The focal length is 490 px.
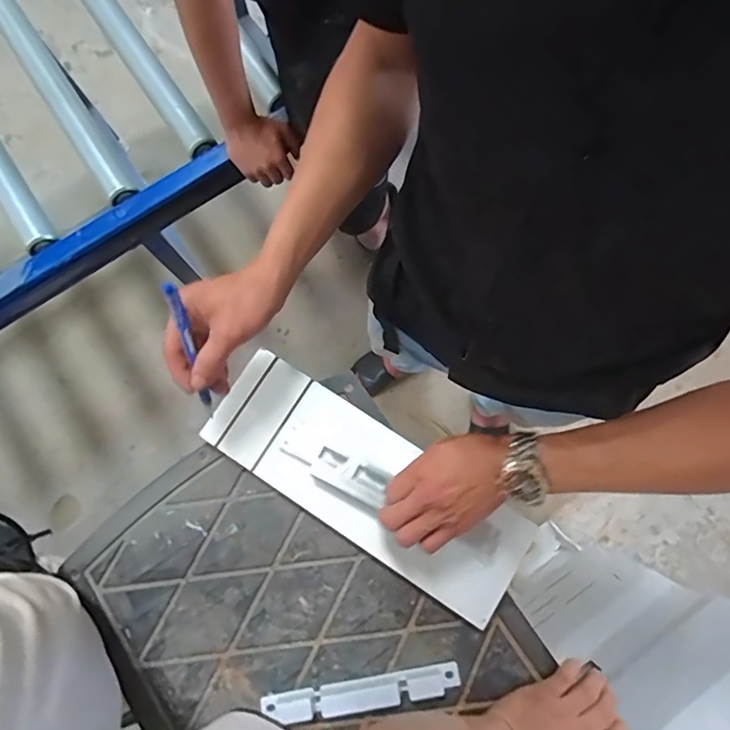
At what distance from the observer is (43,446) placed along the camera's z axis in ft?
4.429

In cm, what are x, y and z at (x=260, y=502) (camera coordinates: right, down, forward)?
(-12.1, 15.8, 56.5)

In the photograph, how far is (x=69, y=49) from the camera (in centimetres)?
156.2

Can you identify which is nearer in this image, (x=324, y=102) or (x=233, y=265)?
(x=324, y=102)

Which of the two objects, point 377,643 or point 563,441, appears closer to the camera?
point 563,441

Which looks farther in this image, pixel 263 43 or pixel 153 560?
pixel 263 43

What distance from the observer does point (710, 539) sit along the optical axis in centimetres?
135.5

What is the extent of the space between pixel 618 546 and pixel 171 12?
2.138m

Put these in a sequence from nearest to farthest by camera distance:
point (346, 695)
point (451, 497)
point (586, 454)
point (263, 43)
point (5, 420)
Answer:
point (586, 454) → point (451, 497) → point (346, 695) → point (5, 420) → point (263, 43)

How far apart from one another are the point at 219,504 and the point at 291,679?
0.659 feet

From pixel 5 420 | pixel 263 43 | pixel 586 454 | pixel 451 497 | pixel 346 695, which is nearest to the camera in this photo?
pixel 586 454

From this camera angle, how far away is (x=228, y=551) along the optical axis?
552 mm

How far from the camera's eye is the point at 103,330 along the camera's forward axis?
4.674ft

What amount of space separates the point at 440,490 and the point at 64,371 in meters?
1.314

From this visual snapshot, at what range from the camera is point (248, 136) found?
0.836 metres

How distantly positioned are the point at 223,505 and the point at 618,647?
641mm

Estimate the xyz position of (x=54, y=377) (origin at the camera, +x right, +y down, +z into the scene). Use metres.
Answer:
(-0.864, 0.034, 1.364)

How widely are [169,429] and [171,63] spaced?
119.7cm

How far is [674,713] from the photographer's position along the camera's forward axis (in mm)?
576

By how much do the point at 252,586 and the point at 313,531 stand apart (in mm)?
88

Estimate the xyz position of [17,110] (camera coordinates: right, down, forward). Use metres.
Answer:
(-1.068, -0.783, 1.510)

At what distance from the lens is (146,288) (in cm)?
144.8

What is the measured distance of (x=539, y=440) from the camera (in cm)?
44.2
